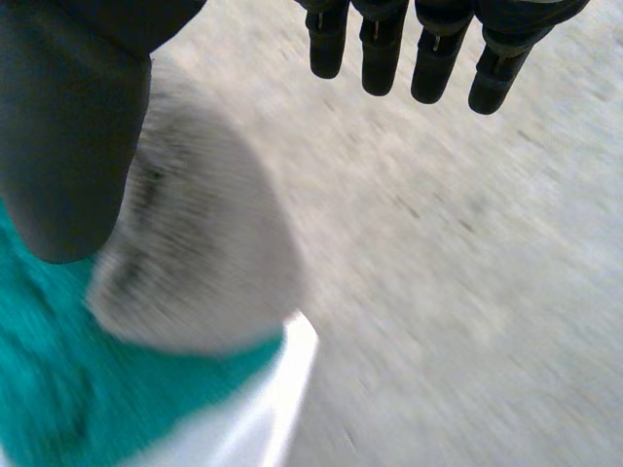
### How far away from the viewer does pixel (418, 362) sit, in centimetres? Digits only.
52.9

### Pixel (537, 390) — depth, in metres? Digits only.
0.511

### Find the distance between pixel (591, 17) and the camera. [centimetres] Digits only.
50.1

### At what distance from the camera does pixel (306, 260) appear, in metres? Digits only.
0.546

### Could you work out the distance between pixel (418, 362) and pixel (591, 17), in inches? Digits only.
20.3

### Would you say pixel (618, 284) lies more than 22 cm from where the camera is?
Yes

